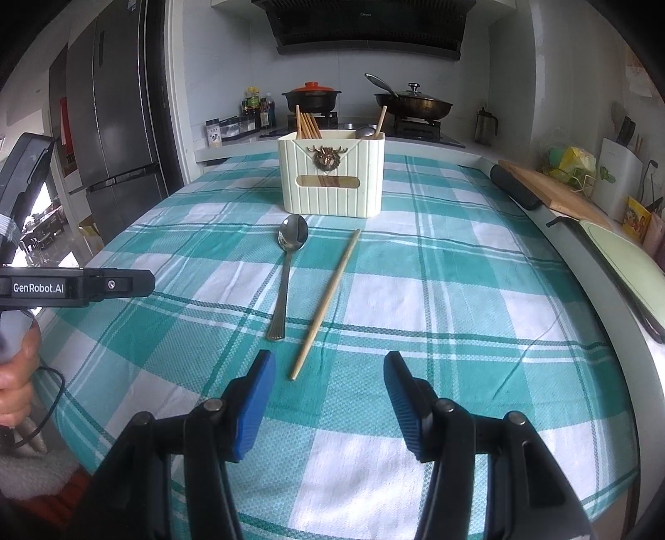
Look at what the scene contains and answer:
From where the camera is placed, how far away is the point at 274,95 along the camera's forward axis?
3.542ft

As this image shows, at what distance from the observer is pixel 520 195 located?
16.11 inches

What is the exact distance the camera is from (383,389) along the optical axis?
180 millimetres

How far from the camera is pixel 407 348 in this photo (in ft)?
0.68

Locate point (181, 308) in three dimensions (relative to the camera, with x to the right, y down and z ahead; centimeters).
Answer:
(-16.3, 2.4, 25.0)

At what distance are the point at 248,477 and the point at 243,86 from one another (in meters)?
1.50

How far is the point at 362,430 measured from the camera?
0.16 metres

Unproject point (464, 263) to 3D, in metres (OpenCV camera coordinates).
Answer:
(0.176, -0.031, 0.296)

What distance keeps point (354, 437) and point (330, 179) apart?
334 mm

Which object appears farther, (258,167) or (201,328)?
(258,167)

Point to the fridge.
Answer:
[112,125]

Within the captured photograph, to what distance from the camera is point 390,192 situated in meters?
0.48

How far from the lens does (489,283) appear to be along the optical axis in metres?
0.27

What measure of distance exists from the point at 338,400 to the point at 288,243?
0.21 meters

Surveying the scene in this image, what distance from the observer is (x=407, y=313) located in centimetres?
23.8

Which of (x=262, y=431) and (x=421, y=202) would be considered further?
(x=421, y=202)

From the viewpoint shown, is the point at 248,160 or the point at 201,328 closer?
the point at 201,328

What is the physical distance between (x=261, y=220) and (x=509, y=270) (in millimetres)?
381
